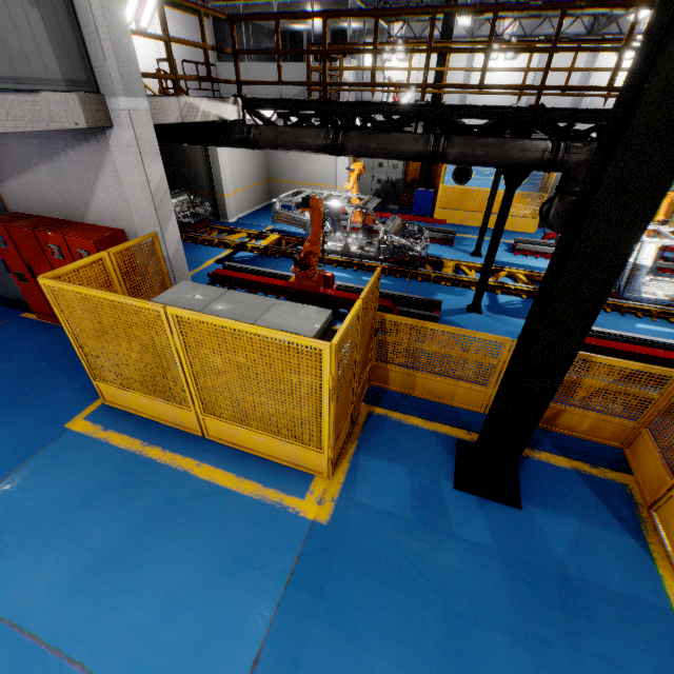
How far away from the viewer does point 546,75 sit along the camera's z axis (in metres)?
5.69

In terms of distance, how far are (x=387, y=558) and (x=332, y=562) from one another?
24.3 inches

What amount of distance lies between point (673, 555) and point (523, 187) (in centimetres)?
2235

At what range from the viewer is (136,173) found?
17.5 feet

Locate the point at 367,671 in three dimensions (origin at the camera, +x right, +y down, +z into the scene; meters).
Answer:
(0.27, 3.01, 3.04)

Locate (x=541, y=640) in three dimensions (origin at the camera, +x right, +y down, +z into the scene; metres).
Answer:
(1.97, 2.92, 3.24)

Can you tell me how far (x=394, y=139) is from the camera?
21.3 feet

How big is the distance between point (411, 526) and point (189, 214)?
37.9ft

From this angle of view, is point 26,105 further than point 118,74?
No

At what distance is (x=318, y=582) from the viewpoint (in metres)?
3.58

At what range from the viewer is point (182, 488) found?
441 cm

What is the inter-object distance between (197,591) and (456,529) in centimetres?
296

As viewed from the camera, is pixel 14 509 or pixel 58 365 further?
pixel 58 365

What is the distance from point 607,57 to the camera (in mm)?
22688

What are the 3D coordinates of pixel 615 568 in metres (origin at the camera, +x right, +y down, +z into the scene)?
(3.11, 2.58, 3.77)

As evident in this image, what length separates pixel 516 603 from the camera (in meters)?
3.47

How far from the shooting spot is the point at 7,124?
12.7 feet

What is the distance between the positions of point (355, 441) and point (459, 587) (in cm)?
211

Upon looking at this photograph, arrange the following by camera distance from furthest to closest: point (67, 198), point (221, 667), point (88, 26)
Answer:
point (67, 198) > point (88, 26) > point (221, 667)

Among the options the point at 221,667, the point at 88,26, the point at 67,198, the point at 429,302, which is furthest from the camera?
the point at 429,302

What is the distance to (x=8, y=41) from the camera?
376 cm

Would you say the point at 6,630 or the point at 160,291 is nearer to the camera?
the point at 6,630

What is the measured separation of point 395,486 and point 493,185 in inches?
373
